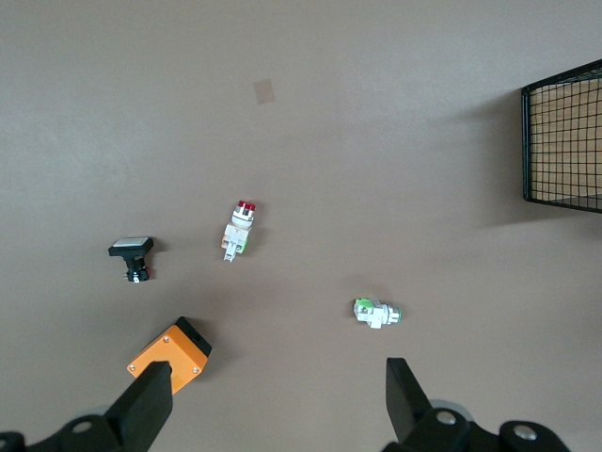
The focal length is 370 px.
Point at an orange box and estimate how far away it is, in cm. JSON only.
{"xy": [181, 346], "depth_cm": 48.8}
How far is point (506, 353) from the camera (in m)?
0.560
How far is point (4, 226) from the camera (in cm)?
51.6
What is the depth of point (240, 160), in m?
0.503
